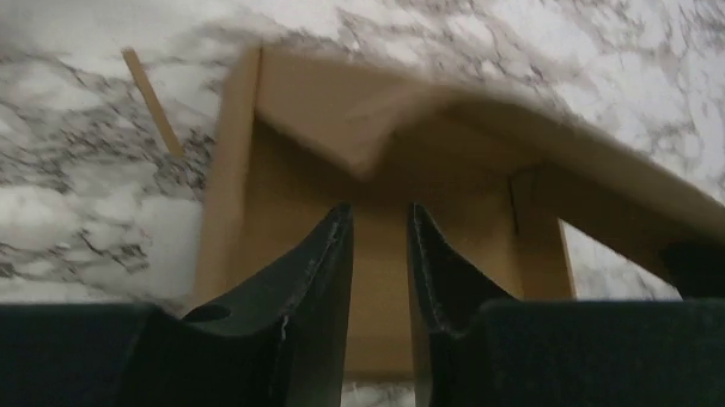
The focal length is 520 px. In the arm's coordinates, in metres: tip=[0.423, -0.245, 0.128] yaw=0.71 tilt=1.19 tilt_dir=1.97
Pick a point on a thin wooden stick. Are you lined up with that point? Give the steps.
Thin wooden stick: at (129, 55)
Going straight down, the gripper lands at: (236, 230)
Error right in the picture ≈ -0.051 m
Error up in the picture ≈ 0.071 m
Picture right, in the arm's axes = (cos(yaw), sin(yaw)) = (cos(0.71), sin(0.71)) = (0.758, 0.652)
Picture up, in the arm's axes = (-sin(yaw), cos(yaw)) = (-0.652, 0.758)
Move = error right × picture right + error up × picture up = -0.051 × (0.758, 0.652) + 0.071 × (-0.652, 0.758) = (-0.085, 0.021) m
Goal = tip + move = (0.423, -0.245) + (-0.085, 0.021) = (0.338, -0.224) m
Distance to move = √((-0.085)² + 0.021²) = 0.088 m
Lined up (within 0.02 m)? 0.088 ≥ 0.02, so no
